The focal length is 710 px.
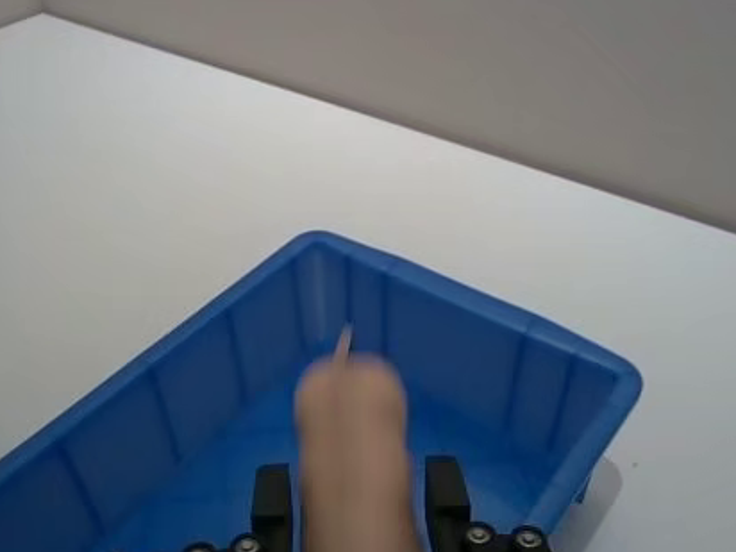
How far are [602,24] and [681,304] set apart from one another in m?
0.19

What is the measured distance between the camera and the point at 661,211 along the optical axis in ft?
1.63

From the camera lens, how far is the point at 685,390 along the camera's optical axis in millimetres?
371

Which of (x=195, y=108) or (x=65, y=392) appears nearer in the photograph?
(x=65, y=392)

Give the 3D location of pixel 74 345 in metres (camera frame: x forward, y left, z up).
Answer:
(0.405, 0.173, -0.041)

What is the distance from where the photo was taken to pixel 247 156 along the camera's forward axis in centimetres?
56.3

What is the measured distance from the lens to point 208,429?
1.099 feet

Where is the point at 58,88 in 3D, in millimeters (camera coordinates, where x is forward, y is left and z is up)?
(661, 294, 178)

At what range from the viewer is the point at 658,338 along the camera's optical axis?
1.316ft

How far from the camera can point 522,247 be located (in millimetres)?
468

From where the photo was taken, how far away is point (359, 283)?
35.4 cm

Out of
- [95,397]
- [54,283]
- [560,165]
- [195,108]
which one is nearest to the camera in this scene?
[95,397]

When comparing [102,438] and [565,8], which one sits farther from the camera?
[565,8]

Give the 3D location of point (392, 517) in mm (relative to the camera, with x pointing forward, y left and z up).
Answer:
(157, -5, -55)

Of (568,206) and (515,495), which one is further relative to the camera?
(568,206)

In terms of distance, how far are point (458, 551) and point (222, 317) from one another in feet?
0.64

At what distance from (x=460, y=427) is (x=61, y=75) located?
21.65 inches

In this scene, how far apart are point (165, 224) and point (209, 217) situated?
32mm

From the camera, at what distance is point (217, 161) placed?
556 mm

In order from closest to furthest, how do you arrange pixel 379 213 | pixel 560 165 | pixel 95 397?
pixel 95 397 < pixel 379 213 < pixel 560 165

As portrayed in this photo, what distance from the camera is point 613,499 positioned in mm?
321

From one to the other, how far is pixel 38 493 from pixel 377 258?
0.18m

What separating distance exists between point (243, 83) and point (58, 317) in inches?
12.91
